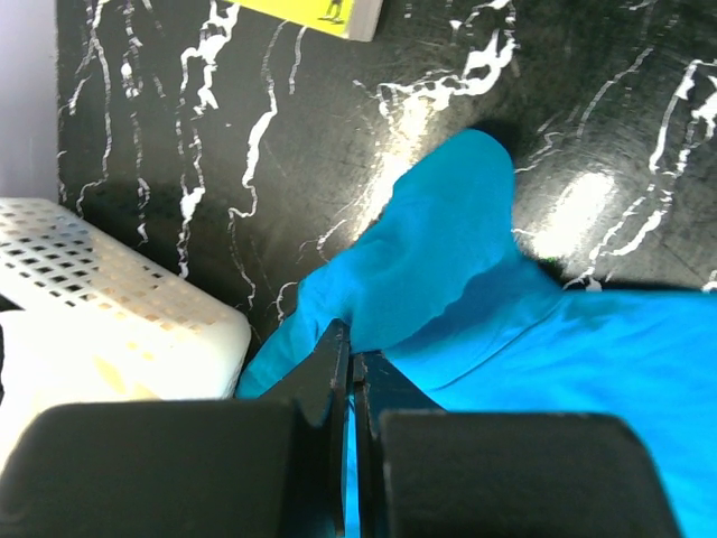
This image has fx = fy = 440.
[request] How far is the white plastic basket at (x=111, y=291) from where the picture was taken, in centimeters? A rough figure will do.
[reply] Roughly 25 centimeters from the viewpoint.
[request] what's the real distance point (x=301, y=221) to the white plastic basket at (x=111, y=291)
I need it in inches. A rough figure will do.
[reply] About 5 inches.
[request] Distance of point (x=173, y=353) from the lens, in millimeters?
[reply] That's 225 millimeters.
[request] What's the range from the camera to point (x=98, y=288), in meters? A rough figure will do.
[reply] Somewhere near 0.24 meters.
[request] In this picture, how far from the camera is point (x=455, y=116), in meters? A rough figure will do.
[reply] That's 0.21 meters.
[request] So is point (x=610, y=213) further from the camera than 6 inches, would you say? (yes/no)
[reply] yes
